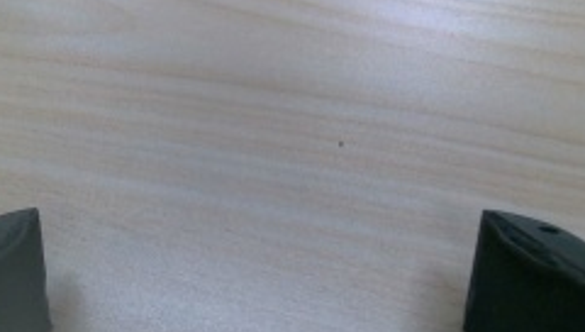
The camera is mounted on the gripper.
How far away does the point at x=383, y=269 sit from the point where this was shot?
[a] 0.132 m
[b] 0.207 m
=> a
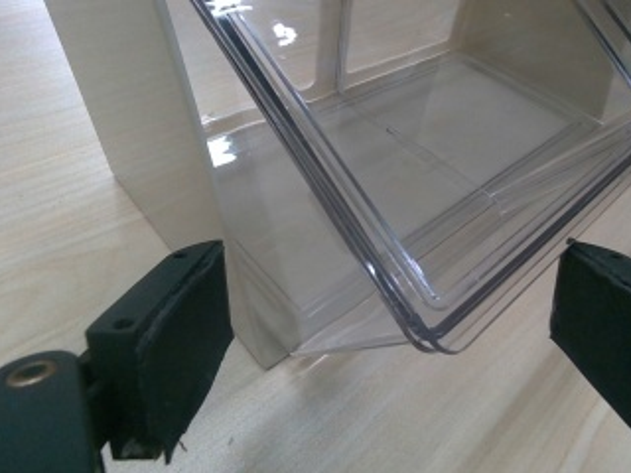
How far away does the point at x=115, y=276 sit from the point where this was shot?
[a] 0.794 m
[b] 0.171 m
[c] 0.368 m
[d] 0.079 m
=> b
